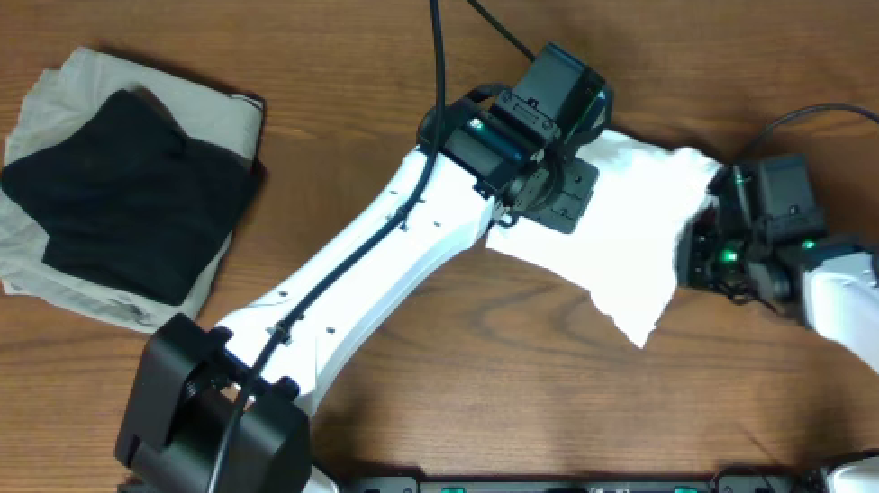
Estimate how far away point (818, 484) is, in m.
0.700
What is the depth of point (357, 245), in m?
0.476
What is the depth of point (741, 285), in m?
0.785
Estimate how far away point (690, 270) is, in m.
0.808
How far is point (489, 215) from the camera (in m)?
0.531
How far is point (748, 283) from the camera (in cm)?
77.2
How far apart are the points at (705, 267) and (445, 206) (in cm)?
39.4
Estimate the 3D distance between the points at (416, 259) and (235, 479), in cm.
15.2
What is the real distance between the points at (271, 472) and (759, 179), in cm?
48.6
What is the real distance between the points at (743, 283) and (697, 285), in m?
0.048
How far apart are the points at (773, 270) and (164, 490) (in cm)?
46.8
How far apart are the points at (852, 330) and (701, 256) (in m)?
0.234
